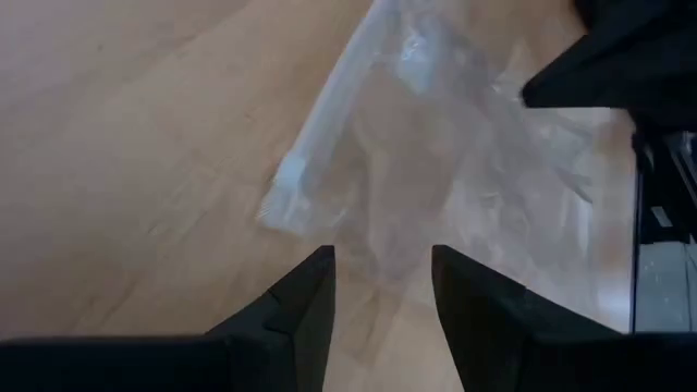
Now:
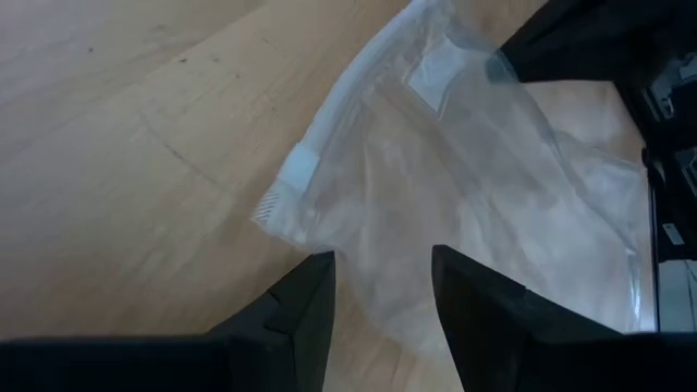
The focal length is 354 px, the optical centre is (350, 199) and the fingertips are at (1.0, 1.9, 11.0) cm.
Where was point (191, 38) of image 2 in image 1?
[186, 34]
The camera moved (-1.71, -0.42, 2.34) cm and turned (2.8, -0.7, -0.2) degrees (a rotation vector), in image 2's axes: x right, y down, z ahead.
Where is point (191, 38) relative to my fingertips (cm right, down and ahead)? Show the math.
In image 1: (186, 34)
Lens distortion: too large to triangulate
Depth by eye: about 9.4 cm
Right of the camera = (x - centre x) * depth / focal length = (191 - 350) * 9.4 / 354 = -4.2 cm
Down from the camera = (y - centre y) * depth / focal length = (38 - 199) * 9.4 / 354 = -4.3 cm
Offset = (right, down, depth) - fingertips = (-4.2, -4.3, 9.4) - (1.0, 1.9, 11.0) = (-5.2, -6.2, -1.6) cm
Would the fingertips close on that exact spot? no
